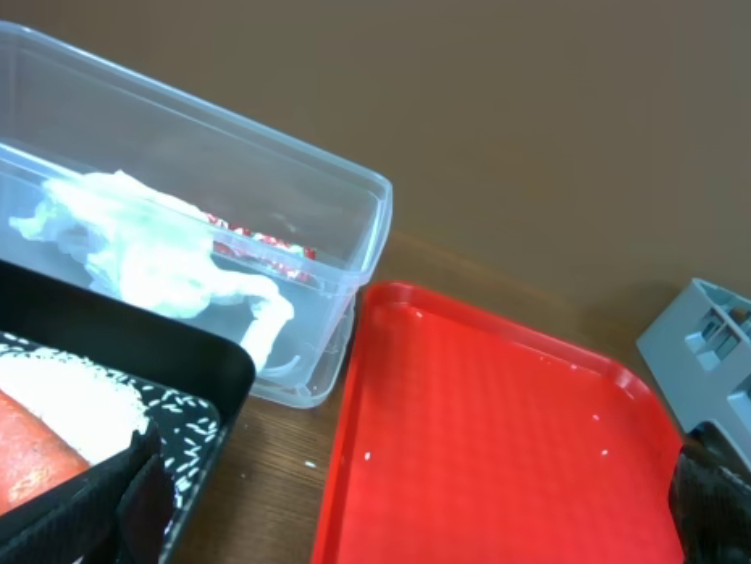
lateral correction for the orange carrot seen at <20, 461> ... left
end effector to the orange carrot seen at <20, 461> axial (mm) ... 80
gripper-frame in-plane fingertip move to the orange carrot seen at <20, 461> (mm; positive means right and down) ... (-155, 77)
